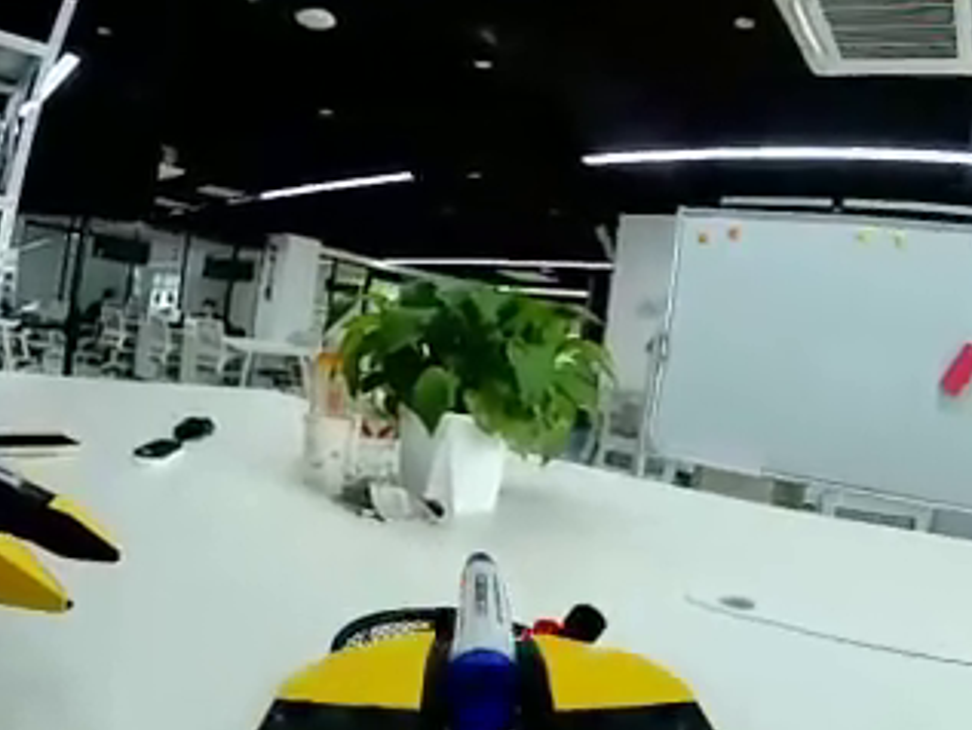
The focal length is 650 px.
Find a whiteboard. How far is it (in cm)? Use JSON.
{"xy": [817, 332], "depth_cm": 126.0}
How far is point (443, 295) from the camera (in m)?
0.794
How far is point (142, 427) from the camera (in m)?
1.023
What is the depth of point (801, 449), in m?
1.258
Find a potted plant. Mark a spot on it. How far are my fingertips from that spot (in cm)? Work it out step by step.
Where the fingertips would meet: pixel (511, 610), depth ~ 12.8 cm
Potted plant: pixel (482, 372), depth ~ 75.5 cm
Forward = object depth - fingertip depth = 75.5 - 12.8 = 62.7 cm
Right of the fingertips ~ 1.8 cm
Down from the fingertips ~ -2.5 cm
Total distance = sqrt(forward**2 + right**2 + down**2) = sqrt(62.7**2 + 1.8**2 + (-2.5)**2) = 62.8 cm
